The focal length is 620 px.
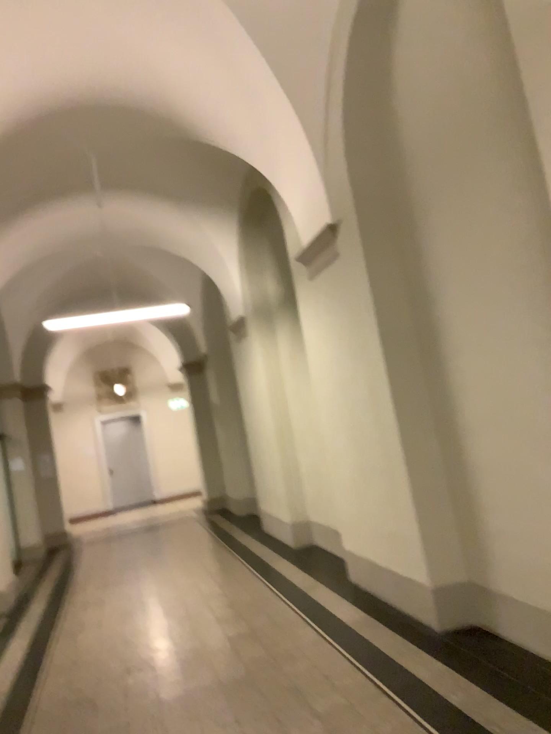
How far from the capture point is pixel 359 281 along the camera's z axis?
4691 millimetres

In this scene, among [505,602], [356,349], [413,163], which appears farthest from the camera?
[356,349]

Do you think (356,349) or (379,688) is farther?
(356,349)

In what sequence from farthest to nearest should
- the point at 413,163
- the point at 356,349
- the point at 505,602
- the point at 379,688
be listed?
1. the point at 356,349
2. the point at 413,163
3. the point at 505,602
4. the point at 379,688

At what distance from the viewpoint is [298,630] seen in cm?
482

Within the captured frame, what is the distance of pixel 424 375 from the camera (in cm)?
434

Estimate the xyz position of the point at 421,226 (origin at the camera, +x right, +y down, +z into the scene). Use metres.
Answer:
(1.01, -0.91, 4.21)

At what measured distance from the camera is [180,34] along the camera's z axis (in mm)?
4496

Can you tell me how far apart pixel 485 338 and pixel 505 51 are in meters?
1.54

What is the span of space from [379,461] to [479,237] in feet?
6.62

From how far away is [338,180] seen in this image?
476 centimetres

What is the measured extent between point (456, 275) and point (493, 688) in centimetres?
238

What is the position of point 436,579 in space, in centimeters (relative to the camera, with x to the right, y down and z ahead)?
(110, 149, 417)

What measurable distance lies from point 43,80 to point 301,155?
2081 millimetres

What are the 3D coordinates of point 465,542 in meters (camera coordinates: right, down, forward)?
(1.32, 1.26, 4.25)

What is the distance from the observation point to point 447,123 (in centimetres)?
369

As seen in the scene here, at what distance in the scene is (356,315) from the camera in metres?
4.86

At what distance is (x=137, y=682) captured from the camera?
14.2ft

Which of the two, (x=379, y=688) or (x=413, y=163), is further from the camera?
(x=413, y=163)

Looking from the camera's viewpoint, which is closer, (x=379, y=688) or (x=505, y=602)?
(x=379, y=688)

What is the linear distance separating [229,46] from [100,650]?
4.81 metres

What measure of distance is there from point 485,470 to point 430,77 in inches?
97.2

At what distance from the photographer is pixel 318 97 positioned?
4.59 metres
